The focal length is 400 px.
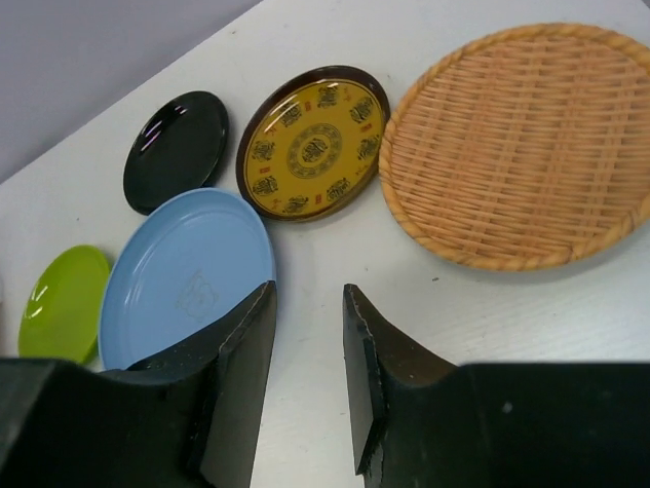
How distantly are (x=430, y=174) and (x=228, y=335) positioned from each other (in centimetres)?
22.5

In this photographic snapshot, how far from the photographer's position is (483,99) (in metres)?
0.28

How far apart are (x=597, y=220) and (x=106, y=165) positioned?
535 millimetres

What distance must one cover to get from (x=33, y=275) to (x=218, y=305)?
329 mm

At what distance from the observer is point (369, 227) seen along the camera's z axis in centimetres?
30.7

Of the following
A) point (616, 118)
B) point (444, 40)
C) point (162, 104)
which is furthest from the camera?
point (162, 104)

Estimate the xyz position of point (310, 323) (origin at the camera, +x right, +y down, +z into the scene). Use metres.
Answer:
(-0.011, 0.059, 0.302)

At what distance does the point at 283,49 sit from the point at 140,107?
0.23 meters

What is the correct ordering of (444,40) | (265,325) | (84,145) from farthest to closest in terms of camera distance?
1. (84,145)
2. (444,40)
3. (265,325)

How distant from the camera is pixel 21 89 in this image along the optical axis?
526 millimetres

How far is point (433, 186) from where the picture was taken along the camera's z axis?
0.914ft

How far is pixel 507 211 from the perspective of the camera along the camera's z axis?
0.25 meters

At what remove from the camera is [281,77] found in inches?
16.29

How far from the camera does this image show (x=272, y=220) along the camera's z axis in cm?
35.4

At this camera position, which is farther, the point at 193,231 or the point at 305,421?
the point at 193,231

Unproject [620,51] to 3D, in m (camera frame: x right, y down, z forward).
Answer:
(0.183, -0.119, 0.248)

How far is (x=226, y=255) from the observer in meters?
0.36

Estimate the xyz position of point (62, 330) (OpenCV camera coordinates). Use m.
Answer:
(-0.288, 0.095, 0.436)

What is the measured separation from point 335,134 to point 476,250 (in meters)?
0.17

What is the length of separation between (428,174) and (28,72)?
1.737 feet

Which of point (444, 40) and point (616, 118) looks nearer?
point (616, 118)

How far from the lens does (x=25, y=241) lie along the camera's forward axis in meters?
0.55

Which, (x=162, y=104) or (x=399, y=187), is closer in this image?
(x=399, y=187)
